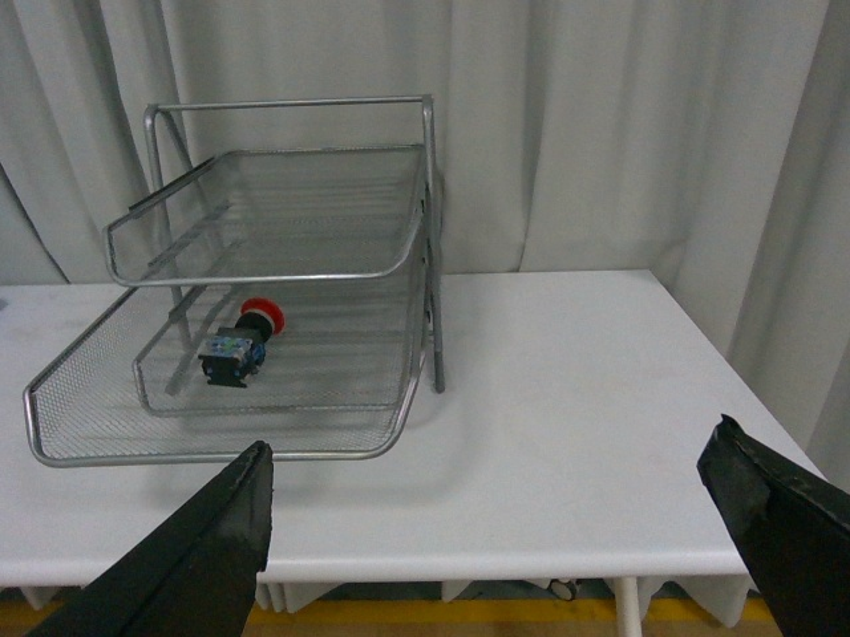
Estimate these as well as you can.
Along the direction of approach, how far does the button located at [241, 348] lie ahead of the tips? 26cm
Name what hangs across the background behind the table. Curtains
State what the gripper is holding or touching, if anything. Nothing
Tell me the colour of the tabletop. The tabletop is white.
